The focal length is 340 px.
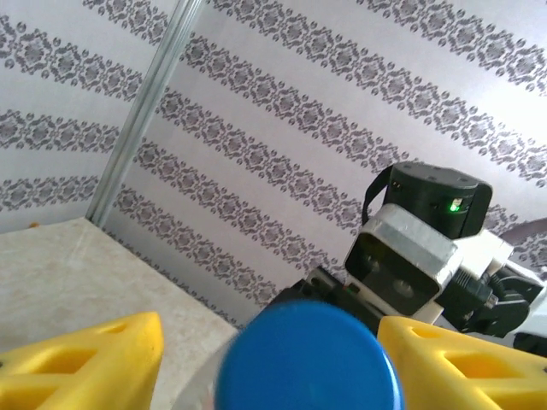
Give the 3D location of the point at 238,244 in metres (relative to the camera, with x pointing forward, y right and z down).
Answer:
(0.795, -0.068, 0.087)

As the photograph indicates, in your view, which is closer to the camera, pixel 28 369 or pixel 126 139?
pixel 28 369

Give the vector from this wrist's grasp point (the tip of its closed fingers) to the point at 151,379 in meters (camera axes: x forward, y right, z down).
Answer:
(-0.001, -0.033, 0.014)

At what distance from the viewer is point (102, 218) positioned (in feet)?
2.839

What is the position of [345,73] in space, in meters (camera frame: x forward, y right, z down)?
(0.683, 0.159, -0.273)

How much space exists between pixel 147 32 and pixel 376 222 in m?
0.722

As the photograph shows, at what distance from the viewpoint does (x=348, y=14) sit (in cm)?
66.6

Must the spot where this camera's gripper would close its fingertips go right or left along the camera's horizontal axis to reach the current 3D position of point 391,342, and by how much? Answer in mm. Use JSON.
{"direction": "right", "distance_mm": 33}

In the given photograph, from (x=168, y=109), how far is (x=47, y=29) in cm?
29.9

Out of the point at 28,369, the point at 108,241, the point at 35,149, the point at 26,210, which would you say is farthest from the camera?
the point at 108,241

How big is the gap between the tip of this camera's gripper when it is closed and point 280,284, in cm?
70.5

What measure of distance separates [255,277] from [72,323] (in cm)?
38.7

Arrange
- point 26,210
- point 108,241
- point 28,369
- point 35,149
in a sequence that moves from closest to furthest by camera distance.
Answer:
point 28,369 < point 35,149 < point 26,210 < point 108,241

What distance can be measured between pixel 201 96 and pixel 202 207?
0.848ft

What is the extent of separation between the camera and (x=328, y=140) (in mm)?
711

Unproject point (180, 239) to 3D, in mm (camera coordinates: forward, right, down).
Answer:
(831, -215, 79)

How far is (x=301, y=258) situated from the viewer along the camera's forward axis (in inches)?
29.96

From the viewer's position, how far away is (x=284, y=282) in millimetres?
779

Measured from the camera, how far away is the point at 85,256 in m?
0.694

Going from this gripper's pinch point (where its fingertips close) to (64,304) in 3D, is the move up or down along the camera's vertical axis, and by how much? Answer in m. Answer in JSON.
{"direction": "down", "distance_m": 0.128}

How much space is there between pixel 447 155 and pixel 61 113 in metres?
0.745

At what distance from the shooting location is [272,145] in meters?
0.742

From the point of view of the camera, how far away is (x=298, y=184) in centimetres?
74.0

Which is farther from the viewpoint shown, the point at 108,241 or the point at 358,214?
the point at 108,241

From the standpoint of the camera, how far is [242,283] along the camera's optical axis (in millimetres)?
805

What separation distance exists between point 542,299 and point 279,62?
0.613 meters

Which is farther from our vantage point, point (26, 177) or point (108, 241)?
point (108, 241)
